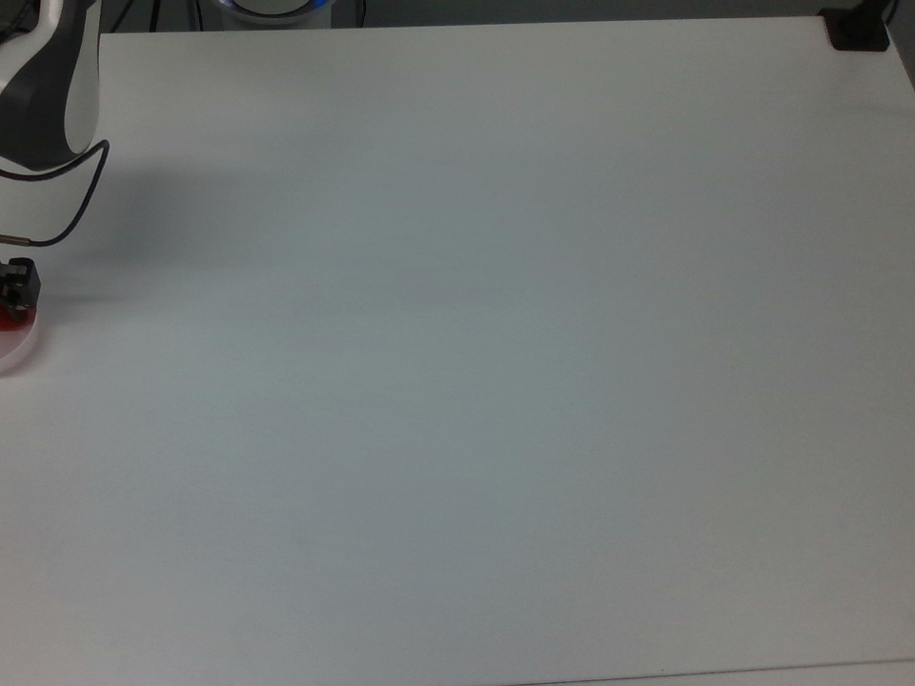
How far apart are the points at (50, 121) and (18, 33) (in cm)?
7.9
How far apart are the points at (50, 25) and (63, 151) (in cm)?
9.3
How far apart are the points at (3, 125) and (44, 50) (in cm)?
6.4
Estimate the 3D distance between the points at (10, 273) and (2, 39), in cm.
23.8
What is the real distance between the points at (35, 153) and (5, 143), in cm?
2.3
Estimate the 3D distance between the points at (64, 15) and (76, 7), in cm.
1.1
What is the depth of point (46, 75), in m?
0.629
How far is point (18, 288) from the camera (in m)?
0.815
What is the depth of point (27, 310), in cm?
89.0
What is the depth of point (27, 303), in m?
0.847
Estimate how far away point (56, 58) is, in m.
0.636
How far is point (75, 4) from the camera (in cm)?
64.0
